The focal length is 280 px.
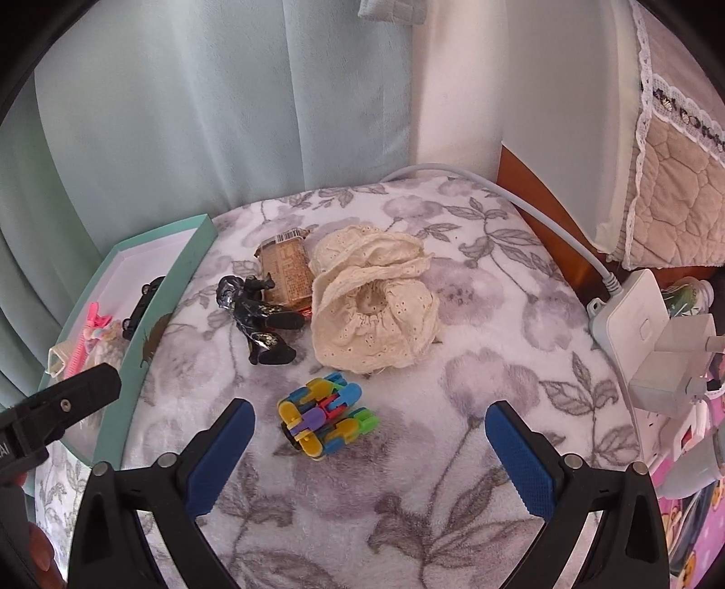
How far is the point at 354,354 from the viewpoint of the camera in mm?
161

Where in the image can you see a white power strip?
(635, 326)

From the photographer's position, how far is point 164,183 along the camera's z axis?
10.03 inches

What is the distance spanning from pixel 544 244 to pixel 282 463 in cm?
28.0

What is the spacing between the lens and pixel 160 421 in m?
0.16

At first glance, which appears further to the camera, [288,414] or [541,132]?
[541,132]

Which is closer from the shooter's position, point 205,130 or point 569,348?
point 569,348

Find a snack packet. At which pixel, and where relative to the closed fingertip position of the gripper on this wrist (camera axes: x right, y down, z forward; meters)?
(286, 272), offset (-0.061, -0.070, 0.068)

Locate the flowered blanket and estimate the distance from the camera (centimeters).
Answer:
[453, 453], 13.1 centimeters

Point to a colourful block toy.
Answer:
(326, 422)

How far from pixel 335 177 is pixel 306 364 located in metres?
0.23

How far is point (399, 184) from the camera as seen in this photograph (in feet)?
0.98

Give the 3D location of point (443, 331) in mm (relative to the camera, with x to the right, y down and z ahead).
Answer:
(50, 8, 177)

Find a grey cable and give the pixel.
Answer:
[521,200]

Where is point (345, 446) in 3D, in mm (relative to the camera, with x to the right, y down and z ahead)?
(-12, 70, 141)

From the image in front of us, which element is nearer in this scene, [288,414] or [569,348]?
[288,414]

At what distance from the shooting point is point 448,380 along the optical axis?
0.514ft

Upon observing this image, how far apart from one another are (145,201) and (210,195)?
0.344 ft

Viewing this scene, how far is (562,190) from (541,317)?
0.377 ft

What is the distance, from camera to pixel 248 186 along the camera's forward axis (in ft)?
0.96

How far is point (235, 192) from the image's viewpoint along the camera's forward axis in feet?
0.97

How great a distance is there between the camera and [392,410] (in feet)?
0.49

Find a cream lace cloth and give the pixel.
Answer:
(376, 313)
